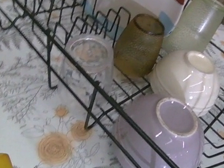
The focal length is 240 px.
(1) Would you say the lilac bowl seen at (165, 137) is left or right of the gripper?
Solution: right
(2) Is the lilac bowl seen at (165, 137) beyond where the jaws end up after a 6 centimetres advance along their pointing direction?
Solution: yes
